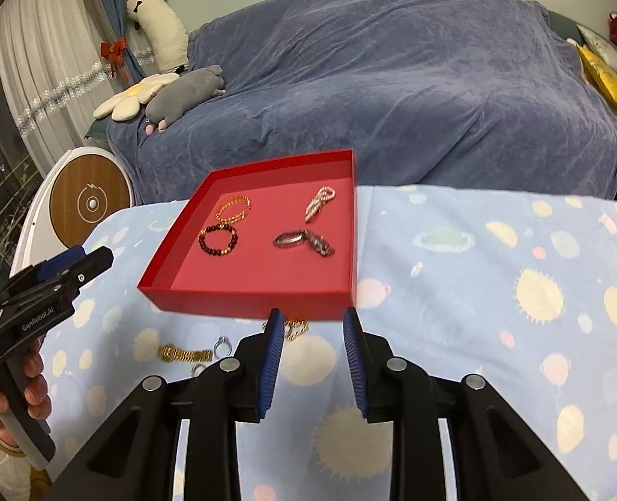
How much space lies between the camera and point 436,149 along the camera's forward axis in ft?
2.17

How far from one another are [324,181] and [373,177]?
430 millimetres

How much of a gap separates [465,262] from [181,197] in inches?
44.17

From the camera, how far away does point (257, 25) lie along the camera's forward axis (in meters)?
1.00

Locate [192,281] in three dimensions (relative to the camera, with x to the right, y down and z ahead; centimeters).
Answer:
(-15.1, 4.0, 31.7)

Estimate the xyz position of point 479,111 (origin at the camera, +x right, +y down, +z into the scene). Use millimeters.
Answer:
(499, -406, 573)

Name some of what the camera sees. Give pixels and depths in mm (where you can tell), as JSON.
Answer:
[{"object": "gold watch band", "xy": [184, 354]}, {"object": "silver ring", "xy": [220, 345]}, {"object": "red tray", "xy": [248, 300], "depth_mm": 230}, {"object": "small gold chain", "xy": [296, 328]}]

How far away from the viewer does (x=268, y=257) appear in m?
0.32

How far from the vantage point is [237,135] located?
832 millimetres

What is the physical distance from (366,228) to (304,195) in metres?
0.12

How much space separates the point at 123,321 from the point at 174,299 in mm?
129

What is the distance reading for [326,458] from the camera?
15.7 cm

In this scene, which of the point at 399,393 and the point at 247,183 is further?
the point at 247,183

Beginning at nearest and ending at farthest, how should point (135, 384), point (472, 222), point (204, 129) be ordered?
point (135, 384) < point (472, 222) < point (204, 129)

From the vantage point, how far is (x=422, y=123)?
64.1cm

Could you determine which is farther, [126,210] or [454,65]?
[454,65]

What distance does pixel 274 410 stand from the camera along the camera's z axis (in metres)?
0.19

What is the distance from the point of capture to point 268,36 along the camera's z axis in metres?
1.01
